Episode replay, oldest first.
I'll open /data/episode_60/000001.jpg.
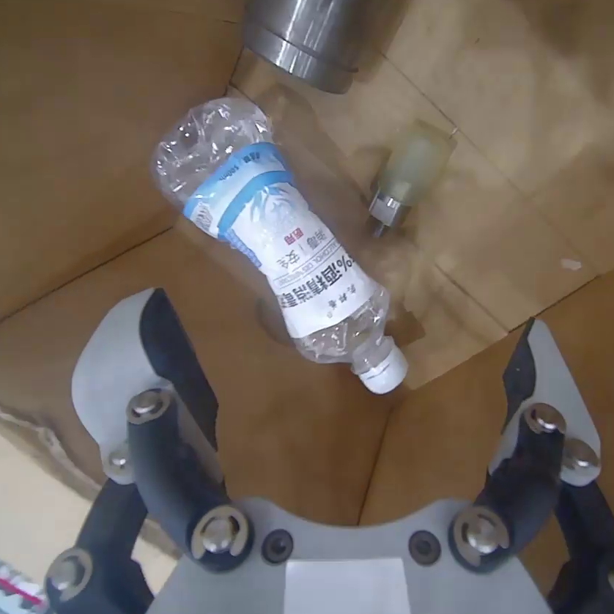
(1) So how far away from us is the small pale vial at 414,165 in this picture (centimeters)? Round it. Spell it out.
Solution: eighteen centimetres
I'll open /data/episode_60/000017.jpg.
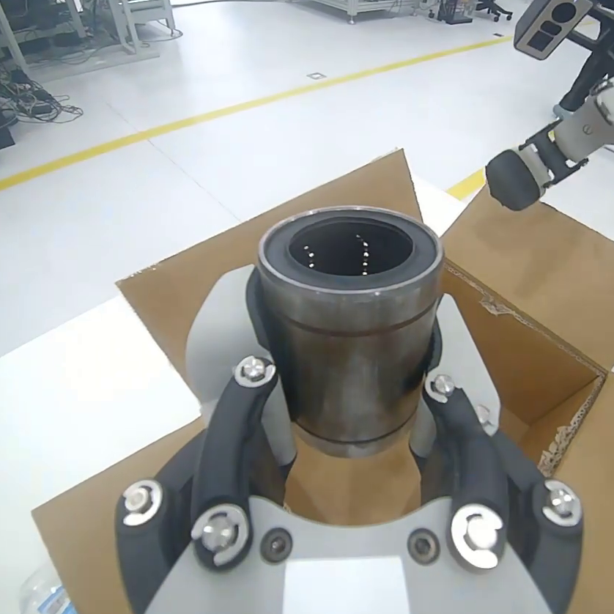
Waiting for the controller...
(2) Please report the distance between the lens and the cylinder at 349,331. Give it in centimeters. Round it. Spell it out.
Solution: nine centimetres
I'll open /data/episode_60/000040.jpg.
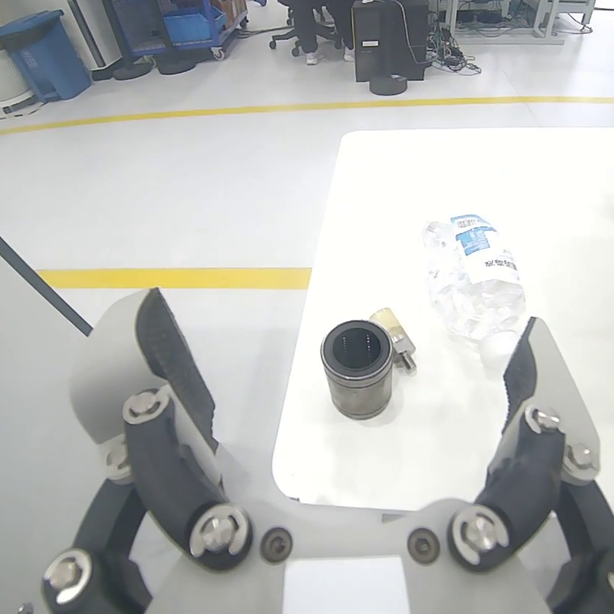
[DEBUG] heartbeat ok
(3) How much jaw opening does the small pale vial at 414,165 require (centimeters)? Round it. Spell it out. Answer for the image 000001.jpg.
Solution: three centimetres
